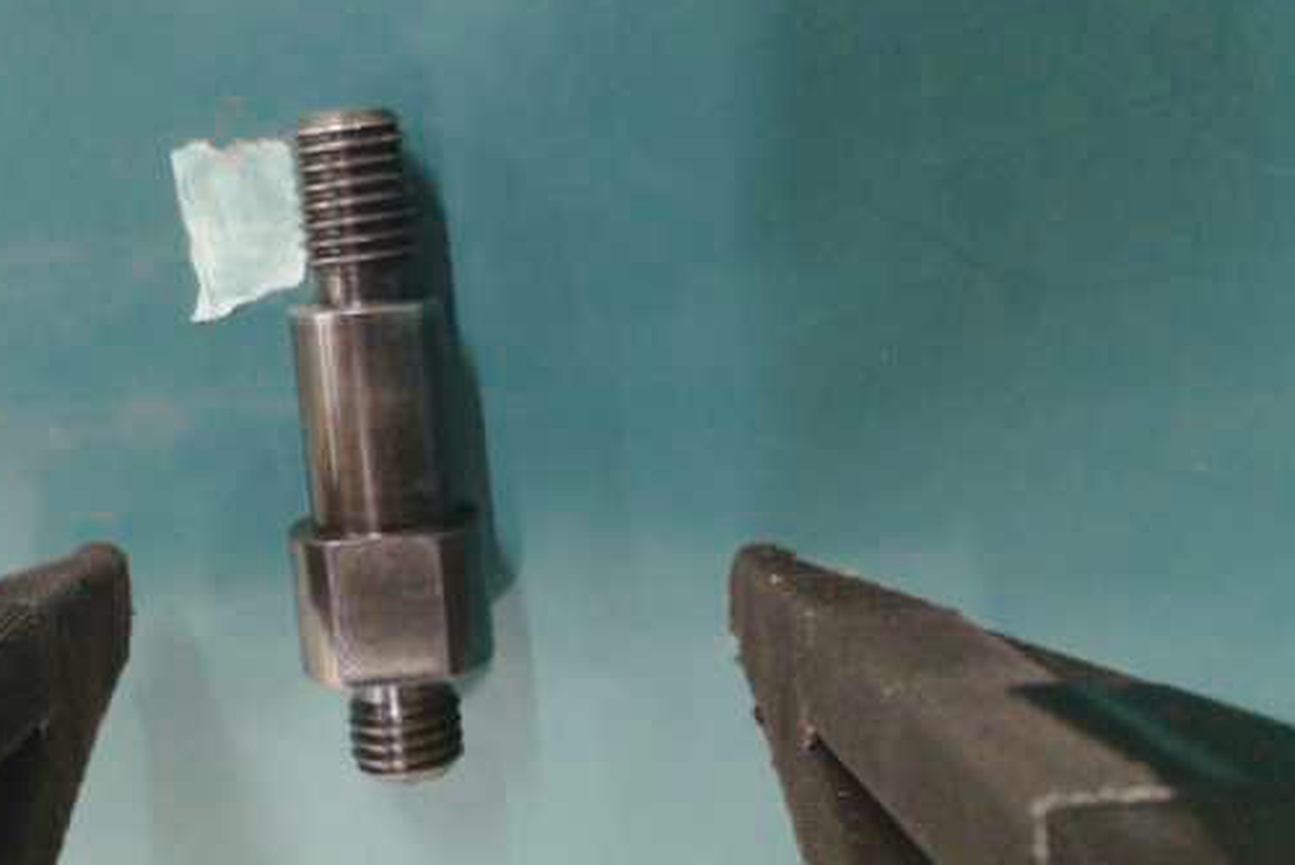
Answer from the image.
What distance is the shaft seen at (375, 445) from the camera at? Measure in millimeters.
166 millimeters.
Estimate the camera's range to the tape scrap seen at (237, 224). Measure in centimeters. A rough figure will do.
17 centimeters.
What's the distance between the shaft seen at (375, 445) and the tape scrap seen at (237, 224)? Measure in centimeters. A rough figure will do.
3 centimeters.
